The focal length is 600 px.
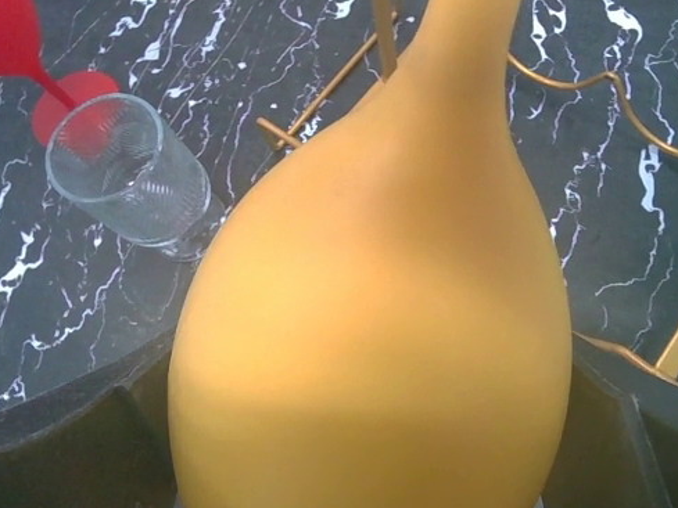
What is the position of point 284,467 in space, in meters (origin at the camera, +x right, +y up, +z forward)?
(-0.007, -0.030, 0.084)

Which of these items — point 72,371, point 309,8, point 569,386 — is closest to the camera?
point 569,386

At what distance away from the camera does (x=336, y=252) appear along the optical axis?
0.251 ft

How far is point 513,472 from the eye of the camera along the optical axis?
9.0 centimetres

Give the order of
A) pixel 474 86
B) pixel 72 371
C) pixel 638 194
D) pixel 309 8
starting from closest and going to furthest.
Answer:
1. pixel 474 86
2. pixel 638 194
3. pixel 72 371
4. pixel 309 8

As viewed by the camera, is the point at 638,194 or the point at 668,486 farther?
the point at 638,194

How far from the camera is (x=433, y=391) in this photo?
0.079 m

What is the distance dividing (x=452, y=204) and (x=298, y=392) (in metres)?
0.032

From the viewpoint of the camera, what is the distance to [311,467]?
8.3 centimetres

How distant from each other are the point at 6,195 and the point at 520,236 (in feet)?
1.587

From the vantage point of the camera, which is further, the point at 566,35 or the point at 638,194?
the point at 566,35

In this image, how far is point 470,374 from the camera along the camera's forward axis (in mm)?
80

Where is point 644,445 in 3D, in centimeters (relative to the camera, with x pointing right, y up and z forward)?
(4.0, -2.5, 7.6)

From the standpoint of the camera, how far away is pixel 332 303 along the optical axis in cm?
7.7

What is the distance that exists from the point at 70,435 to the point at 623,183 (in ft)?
1.270

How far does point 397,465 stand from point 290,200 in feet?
0.128

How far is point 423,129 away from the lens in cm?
6.9

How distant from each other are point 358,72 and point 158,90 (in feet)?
0.524

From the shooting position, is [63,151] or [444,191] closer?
[444,191]

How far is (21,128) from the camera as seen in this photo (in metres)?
0.494

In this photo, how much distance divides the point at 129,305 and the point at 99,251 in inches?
1.98

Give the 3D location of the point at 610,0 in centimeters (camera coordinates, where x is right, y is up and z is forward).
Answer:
(20.4, 19.1, 43.6)

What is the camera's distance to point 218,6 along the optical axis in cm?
50.1
